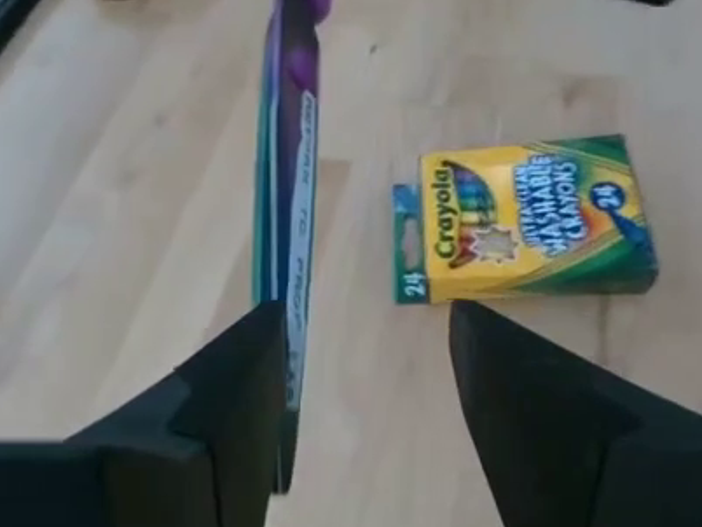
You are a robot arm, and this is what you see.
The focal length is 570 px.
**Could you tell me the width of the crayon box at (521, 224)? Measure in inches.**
About 2.8 inches.

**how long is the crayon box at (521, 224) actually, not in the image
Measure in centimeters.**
About 11.6 centimeters.

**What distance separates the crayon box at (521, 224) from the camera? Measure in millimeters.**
About 260 millimeters.

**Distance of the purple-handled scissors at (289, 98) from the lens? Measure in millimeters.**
About 122 millimeters.

